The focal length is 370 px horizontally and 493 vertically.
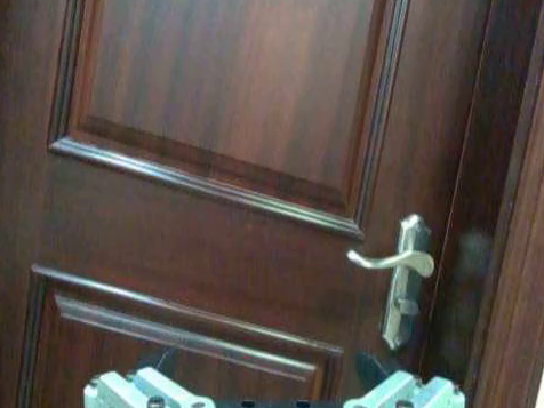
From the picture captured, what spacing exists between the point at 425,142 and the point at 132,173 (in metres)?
0.41

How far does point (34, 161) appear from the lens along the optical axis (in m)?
0.48

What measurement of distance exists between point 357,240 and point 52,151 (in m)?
0.43

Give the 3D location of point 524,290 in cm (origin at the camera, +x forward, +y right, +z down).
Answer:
(43.0, 28.1, 7.4)

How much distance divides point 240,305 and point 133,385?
374 mm

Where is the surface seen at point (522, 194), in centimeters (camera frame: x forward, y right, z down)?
(43.7, 28.1, -0.7)

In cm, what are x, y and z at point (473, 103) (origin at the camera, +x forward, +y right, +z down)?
(52.8, 27.1, -10.1)

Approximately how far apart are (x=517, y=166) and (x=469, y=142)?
0.09 meters

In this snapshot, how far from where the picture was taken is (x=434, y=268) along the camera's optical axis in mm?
526

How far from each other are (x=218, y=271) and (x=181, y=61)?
0.22 m

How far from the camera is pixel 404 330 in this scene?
0.52 m

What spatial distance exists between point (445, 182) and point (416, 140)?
60 mm

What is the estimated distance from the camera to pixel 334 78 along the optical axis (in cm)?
52.1

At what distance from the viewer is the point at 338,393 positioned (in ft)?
1.74

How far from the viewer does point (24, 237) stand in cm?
48.3

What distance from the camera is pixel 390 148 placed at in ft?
1.73

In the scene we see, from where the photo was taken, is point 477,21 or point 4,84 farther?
point 477,21

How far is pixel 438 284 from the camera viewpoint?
523 millimetres

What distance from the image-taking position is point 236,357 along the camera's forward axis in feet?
1.69
